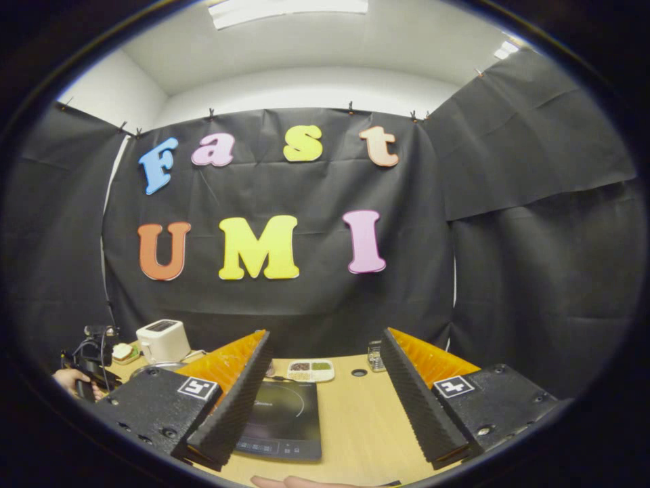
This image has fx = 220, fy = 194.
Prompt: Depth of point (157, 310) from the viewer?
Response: 79.3 cm

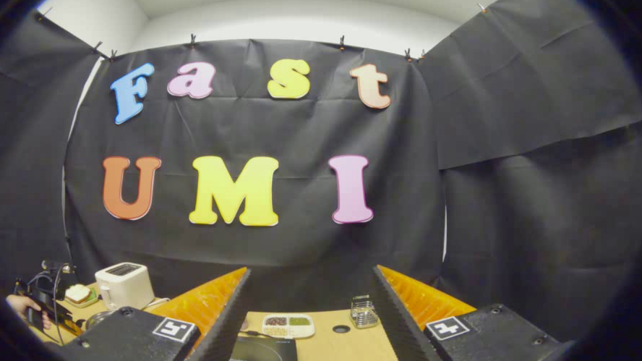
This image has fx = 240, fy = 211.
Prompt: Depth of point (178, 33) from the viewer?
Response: 103.6 cm

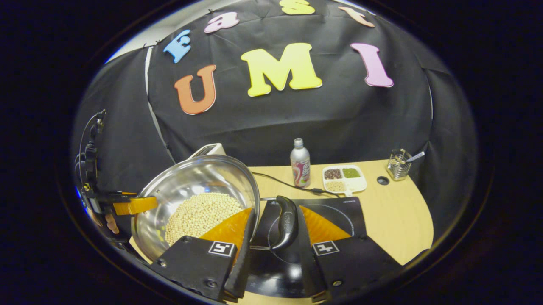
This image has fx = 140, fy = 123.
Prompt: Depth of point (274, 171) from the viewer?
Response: 62.5 cm

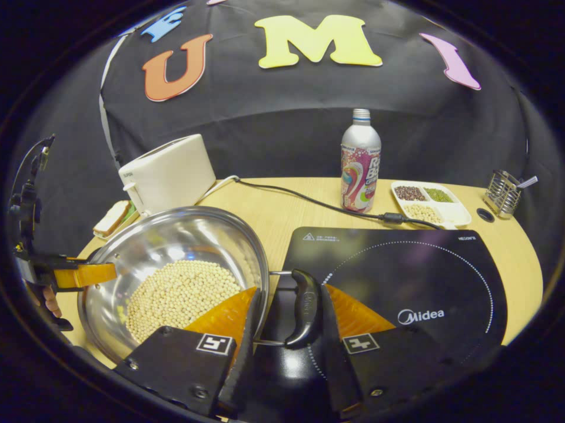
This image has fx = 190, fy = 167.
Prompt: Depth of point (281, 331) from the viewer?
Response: 12.6 cm

